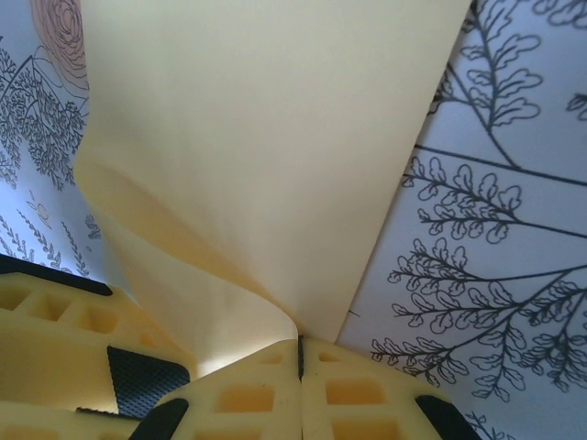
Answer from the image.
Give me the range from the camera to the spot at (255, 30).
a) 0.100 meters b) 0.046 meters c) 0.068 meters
c
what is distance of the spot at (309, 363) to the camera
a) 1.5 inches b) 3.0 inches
b
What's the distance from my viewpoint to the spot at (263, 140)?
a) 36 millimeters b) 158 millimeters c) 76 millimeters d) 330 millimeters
c
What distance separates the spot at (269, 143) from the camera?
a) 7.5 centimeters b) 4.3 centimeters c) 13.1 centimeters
a
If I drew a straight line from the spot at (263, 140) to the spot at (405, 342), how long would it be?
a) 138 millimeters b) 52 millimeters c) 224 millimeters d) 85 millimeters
b
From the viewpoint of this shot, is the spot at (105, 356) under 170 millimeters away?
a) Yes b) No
a
